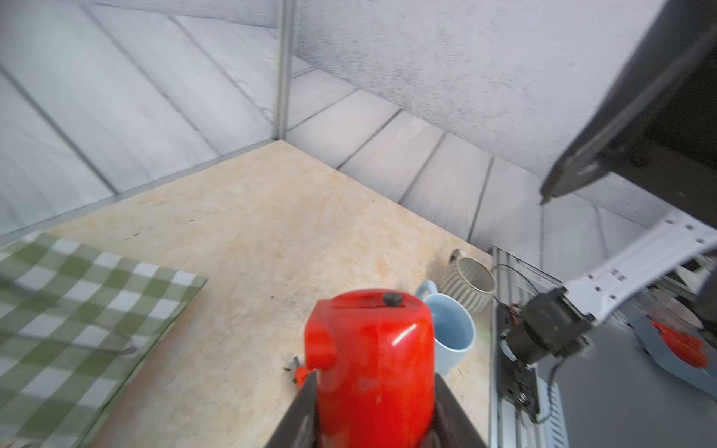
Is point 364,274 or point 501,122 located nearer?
point 364,274

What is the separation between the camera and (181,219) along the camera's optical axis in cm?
43.8

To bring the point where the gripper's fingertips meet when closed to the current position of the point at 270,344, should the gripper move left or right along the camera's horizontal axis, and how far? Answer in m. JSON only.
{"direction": "left", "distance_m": 0.133}

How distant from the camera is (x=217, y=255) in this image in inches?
16.14

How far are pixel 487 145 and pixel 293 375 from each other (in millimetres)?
605

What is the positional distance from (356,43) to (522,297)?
679 mm

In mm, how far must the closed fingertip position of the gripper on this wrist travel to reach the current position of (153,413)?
303

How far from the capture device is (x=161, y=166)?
493mm

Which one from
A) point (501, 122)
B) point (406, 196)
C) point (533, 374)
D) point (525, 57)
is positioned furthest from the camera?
point (406, 196)

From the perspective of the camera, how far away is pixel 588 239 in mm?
623

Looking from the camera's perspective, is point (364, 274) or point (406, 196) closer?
point (364, 274)

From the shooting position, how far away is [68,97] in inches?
13.72

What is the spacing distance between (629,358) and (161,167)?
1.08 meters

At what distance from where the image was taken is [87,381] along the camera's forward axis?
10.02 inches

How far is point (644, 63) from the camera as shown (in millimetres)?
86

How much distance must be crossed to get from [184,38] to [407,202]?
0.58 meters

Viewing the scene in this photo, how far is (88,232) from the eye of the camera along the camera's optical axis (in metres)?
0.37

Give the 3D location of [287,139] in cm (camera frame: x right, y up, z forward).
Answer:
(-24.6, 28.3, 77.3)

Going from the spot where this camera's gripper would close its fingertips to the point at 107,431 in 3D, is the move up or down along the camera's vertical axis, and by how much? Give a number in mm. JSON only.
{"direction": "down", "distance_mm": 125}

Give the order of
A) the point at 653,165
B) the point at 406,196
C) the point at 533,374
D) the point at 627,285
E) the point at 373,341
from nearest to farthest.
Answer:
the point at 373,341 → the point at 653,165 → the point at 627,285 → the point at 533,374 → the point at 406,196

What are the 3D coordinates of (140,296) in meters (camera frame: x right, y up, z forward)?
(-0.291, -0.070, 0.320)

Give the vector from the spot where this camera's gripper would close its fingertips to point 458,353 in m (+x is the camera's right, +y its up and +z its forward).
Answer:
(0.121, -0.094, 0.240)

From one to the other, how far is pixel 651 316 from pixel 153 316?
41.04 inches

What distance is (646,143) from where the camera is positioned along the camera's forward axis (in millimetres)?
114

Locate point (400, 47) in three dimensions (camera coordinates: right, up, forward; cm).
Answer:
(7.6, 40.4, 56.8)

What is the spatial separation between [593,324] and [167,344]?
574 millimetres

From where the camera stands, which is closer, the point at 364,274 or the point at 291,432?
the point at 291,432
